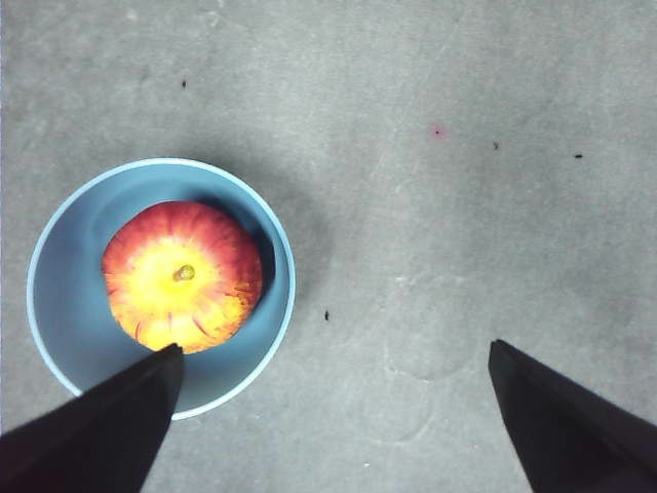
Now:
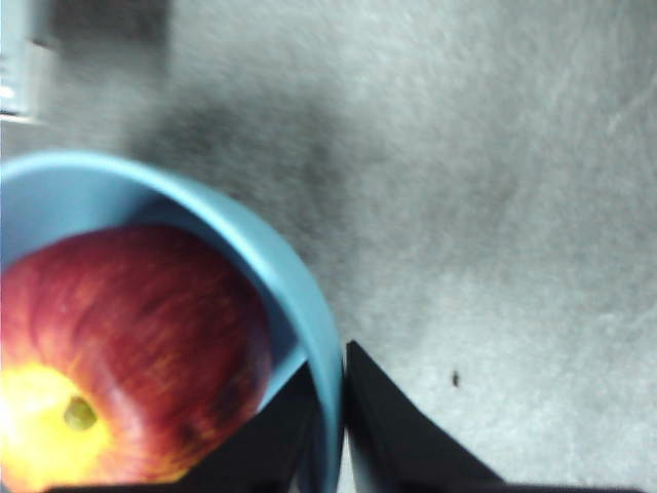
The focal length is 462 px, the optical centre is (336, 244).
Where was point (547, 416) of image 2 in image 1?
[373, 333]
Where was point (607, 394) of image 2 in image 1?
[401, 320]
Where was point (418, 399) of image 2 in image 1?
[306, 328]
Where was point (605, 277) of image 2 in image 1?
[397, 259]
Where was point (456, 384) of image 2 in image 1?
[327, 318]
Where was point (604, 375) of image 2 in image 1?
[399, 309]
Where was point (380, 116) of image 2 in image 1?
[292, 177]
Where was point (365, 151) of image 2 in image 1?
[284, 193]
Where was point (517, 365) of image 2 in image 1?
[358, 305]
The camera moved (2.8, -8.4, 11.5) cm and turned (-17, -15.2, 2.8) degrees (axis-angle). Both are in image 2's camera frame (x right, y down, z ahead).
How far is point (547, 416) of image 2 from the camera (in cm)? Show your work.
Match in image 1: (373, 333)
Lens distortion: small
With the camera's turn undone = (373, 333) rotated by (17, 15.2, -2.8) degrees = (503, 190)
Parallax in y = 190 - 416 = -226 px
Pixels from centre = 190 - 244 = -54 px
Depth = (focal length · move down - pixels from centre · move ahead) / parallax = (462 · (-8.4) - (-54) · 11.5) / (-226) = (-3880.8 - (-621)) / (-226) = -3259.8 / (-226) = 14.4 cm
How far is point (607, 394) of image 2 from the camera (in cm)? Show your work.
Match in image 1: (401, 320)
Lens distortion: small
With the camera's turn undone = (401, 320) rotated by (17, 15.2, -2.8) degrees = (535, 175)
Parallax in y = 175 - 394 = -219 px
Pixels from centre = 175 - 244 = -69 px
Depth = (focal length · move down - pixels from centre · move ahead) / parallax = (462 · (-8.4) - (-69) · 11.5) / (-219) = (-3880.8 - (-793.5)) / (-219) = -3087.3 / (-219) = 14.1 cm
